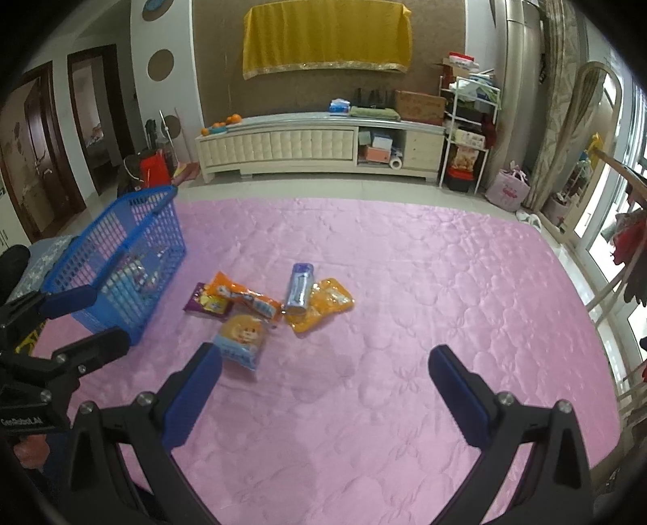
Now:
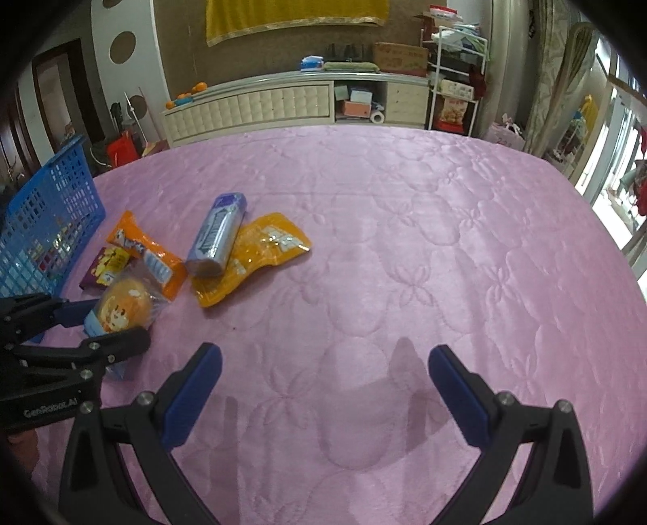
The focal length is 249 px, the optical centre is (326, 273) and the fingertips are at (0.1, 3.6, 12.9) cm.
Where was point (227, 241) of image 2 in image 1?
[307, 295]
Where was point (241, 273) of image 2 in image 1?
[317, 315]
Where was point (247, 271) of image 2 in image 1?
[320, 314]
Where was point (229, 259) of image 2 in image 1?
[308, 306]
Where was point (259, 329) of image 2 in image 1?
[327, 344]
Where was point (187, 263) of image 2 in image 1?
[286, 307]
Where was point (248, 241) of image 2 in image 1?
[318, 296]
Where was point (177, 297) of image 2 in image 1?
[278, 325]
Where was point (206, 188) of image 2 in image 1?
[279, 249]
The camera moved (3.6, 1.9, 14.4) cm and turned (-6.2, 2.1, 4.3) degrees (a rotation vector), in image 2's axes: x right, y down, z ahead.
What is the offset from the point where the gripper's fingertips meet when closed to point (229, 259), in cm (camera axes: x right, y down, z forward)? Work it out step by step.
In image 1: (308, 306)
Lens distortion: too large to triangulate
Estimated depth: about 15.8 cm
Right of the camera: about -6.5 cm
Down from the camera: about -0.9 cm
Offset = (right, down, depth) - fingertips = (-6.5, -0.9, 15.8) - (0.1, 3.6, 12.9) = (-6.6, -4.5, 2.9) cm
Would the fingertips close on that exact spot? no
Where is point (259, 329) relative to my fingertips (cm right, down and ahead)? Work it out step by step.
In image 1: (327, 344)
Lens distortion: too large to triangulate
Estimated depth: about 13.6 cm
Right of the camera: about -3.8 cm
Down from the camera: about 3.2 cm
Offset = (right, down, depth) - fingertips = (-3.8, 3.2, 13.6) - (0.1, 3.6, 12.9) = (-3.9, -0.4, 0.7) cm
Would the fingertips close on that exact spot? maybe
